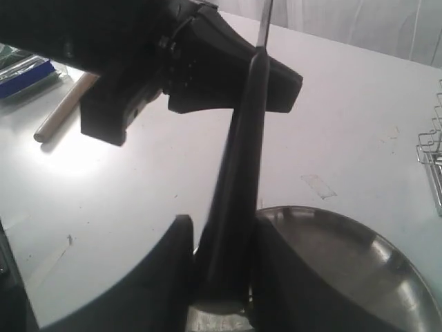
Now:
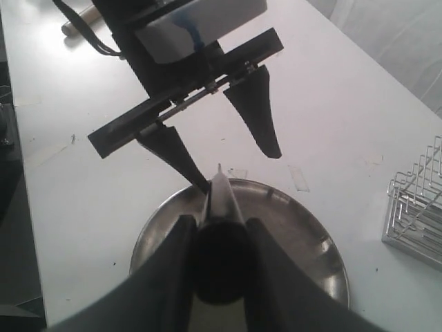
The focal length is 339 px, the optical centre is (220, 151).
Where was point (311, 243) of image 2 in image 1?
[363, 250]
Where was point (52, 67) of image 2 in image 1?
[34, 177]
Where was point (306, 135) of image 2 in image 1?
[307, 139]
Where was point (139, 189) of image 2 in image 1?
hidden
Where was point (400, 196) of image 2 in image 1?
[436, 159]
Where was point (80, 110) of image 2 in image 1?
[71, 207]
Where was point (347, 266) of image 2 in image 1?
[415, 260]
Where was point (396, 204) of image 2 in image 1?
[435, 169]
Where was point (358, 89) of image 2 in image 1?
[341, 75]
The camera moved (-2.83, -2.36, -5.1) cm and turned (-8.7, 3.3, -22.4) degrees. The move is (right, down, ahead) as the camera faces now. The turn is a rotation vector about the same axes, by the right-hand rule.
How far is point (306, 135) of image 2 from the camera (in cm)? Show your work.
In image 1: (307, 139)
Lens distortion: small
Without the rotation = (307, 139) rotated by (8.7, -3.3, 22.4) degrees = (296, 119)
Parallax in y = 119 - 135 = -16 px
Pixels from centre = 119 - 151 = -32 px
Depth = (focal length × move down - pixels from centre × move ahead) / parallax = (339 × (-2.36) - (-32) × (-5.1)) / (-16) = (-800.04 - 163.2) / (-16) = -963.24 / (-16) = 60.2 cm
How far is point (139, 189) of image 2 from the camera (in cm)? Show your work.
In image 1: hidden, so can't triangulate
Estimated depth ≈ 48.4 cm
